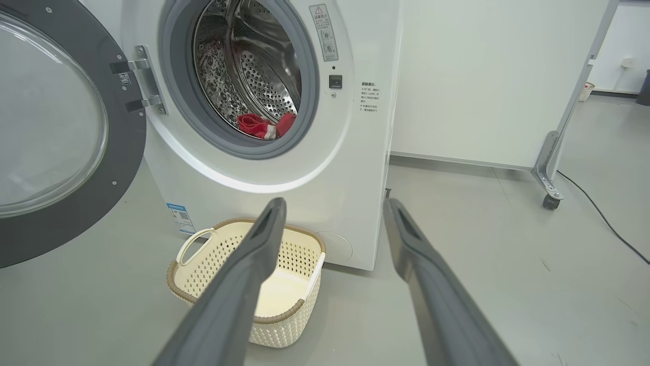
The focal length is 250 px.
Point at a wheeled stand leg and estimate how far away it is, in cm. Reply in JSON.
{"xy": [554, 197], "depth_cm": 78.7}
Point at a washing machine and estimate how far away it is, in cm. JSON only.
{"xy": [140, 77], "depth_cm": 46.1}
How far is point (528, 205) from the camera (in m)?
0.83
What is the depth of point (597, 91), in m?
2.11
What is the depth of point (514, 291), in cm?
56.1
